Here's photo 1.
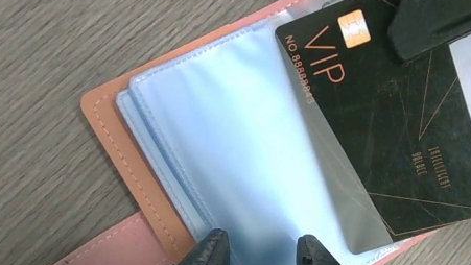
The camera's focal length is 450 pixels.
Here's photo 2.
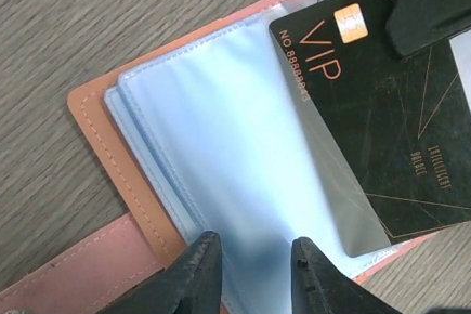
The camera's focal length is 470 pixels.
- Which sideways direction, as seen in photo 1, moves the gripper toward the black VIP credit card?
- Right.
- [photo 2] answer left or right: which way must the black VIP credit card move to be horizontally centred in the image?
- Left.
